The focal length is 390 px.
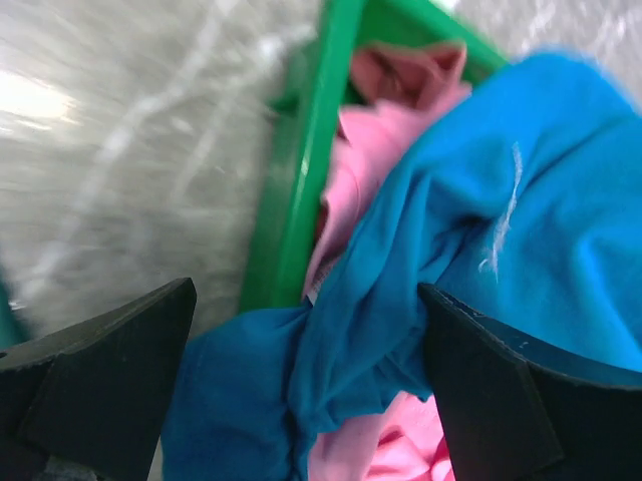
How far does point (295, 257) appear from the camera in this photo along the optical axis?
133mm

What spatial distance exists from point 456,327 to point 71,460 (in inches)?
3.67

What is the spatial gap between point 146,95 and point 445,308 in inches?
5.47

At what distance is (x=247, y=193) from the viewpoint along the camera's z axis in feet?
0.611

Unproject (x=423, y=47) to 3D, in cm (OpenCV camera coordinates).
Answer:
(4.6, -8.6, 17.2)

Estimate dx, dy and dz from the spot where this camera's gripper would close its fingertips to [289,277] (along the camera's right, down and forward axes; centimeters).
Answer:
(-0.4, -0.6, -1.6)

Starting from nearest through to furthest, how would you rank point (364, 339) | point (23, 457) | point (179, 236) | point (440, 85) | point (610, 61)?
point (23, 457) → point (364, 339) → point (440, 85) → point (179, 236) → point (610, 61)

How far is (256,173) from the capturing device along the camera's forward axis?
18.8 centimetres

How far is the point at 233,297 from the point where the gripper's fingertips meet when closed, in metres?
0.054

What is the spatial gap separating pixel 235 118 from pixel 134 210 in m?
0.060

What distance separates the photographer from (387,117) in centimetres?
14.1

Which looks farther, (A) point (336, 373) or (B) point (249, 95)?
(B) point (249, 95)

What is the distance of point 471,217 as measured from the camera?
0.125 metres

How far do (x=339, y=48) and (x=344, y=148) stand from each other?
0.109 feet

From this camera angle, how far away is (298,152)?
5.12 inches

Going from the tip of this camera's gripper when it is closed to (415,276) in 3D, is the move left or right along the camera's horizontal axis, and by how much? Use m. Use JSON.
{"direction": "right", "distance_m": 0.034}

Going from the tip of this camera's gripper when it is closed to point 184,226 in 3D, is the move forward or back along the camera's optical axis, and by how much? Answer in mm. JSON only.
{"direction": "forward", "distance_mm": 23}

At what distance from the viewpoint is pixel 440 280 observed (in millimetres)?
128

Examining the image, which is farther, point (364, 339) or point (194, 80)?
point (194, 80)

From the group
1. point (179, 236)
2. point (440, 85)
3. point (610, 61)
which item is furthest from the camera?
point (610, 61)

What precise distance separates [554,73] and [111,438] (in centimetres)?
16.9

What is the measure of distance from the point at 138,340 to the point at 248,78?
12.7cm

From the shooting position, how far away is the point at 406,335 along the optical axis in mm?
119

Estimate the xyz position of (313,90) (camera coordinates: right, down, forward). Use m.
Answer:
(-0.002, -0.050, 0.129)

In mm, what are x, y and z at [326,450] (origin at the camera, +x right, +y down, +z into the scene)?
(3, 86, 161)

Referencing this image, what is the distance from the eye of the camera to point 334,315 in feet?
0.377

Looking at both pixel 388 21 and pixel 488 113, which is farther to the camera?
pixel 388 21
